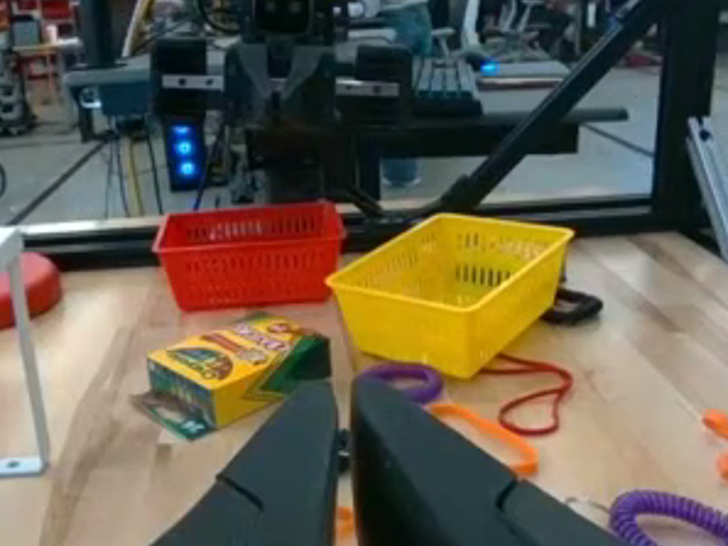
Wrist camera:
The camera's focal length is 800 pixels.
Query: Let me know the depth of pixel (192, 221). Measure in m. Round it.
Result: 0.67 m
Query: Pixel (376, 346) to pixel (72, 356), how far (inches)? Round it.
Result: 9 in
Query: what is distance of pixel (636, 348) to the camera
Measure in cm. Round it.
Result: 55 cm
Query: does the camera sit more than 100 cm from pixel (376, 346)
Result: no
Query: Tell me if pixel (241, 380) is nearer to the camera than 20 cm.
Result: no
